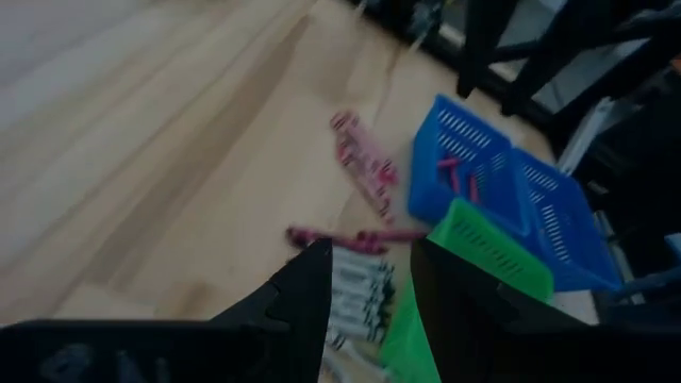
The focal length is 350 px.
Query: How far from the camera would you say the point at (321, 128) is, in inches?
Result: 13.9 in
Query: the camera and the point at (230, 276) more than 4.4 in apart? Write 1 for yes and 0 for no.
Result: 1
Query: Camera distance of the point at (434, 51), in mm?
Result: 580 mm
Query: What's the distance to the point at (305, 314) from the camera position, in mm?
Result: 64 mm
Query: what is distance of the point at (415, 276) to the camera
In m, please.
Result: 0.100 m
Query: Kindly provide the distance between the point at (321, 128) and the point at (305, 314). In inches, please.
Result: 12.0 in
